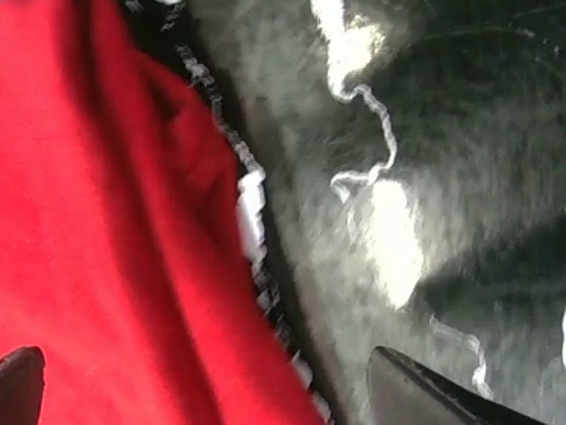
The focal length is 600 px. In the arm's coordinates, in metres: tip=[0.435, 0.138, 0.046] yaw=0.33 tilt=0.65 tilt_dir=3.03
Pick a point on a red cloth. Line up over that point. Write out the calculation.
Red cloth: at (14, 184)
Going straight down, the gripper lands at: (248, 316)
Gap right in the image ≈ -0.079 m
Gap up in the image ≈ 0.022 m
Image right, in the arm's axes = (cos(yaw), sin(yaw)) = (cos(0.33), sin(0.33)) = (0.946, 0.324)
Image up, in the arm's axes = (-sin(yaw), cos(yaw)) = (-0.324, 0.946)
Move = gap right × image right + gap up × image up = -0.079 × (0.946, 0.324) + 0.022 × (-0.324, 0.946) = (-0.082, -0.005) m
Target = tip + move = (0.435, 0.138) + (-0.082, -0.005) = (0.353, 0.133) m
Length of the move = √((-0.082)² + (-0.005)²) = 0.082 m
Lined up before moving (within 0.02 m)? 0.082 ≥ 0.02, so no
